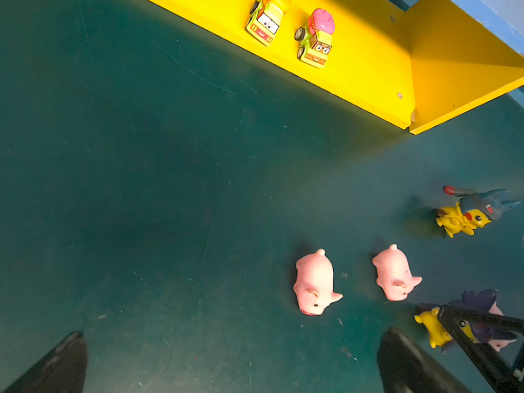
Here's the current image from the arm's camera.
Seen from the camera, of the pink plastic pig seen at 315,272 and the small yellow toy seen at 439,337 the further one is the small yellow toy.
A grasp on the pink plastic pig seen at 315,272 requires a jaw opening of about 0.033m.
